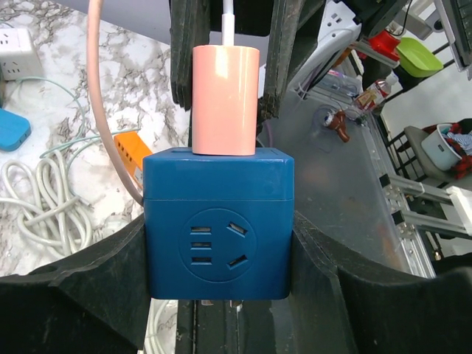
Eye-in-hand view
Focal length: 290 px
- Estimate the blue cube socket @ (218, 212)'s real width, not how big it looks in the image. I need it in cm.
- Just about 5.7 cm.
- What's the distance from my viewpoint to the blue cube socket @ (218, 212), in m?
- 0.110 m, roughly.
